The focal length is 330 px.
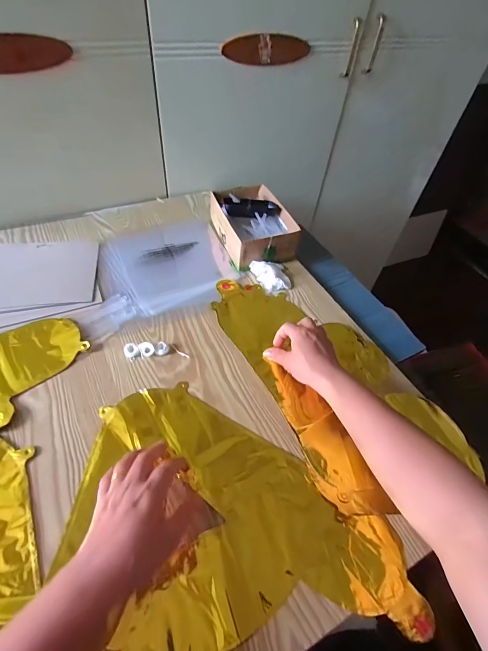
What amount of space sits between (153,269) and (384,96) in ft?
4.021

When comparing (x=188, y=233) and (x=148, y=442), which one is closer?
(x=148, y=442)

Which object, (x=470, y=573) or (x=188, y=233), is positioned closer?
(x=470, y=573)

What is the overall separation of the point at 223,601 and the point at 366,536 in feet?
0.552

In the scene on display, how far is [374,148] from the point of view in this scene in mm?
1389

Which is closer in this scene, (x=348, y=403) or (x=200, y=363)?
(x=348, y=403)

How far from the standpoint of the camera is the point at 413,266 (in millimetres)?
2067

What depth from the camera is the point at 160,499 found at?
32.2 centimetres

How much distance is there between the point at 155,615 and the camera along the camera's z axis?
0.321 meters

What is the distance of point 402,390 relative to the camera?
49.8cm

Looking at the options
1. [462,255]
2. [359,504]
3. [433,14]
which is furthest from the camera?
[462,255]

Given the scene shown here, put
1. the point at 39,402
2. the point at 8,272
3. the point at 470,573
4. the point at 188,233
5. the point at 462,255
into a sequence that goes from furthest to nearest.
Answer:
the point at 462,255 > the point at 188,233 > the point at 8,272 > the point at 39,402 > the point at 470,573

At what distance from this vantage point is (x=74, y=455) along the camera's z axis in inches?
16.04

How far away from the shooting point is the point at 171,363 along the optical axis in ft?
1.638

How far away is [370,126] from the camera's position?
1.353 metres

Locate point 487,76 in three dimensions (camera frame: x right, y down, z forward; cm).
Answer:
(100.6, -102.9, 136.6)

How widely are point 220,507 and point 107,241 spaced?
0.537 m

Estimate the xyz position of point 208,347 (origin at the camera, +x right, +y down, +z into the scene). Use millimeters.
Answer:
(-56, 35, 523)

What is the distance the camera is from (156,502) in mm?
316

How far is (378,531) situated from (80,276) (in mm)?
597

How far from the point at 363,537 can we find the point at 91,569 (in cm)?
28.0

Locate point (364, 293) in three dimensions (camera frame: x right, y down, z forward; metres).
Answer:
(0.239, -0.062, 0.653)

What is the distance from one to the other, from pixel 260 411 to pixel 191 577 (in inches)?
7.82
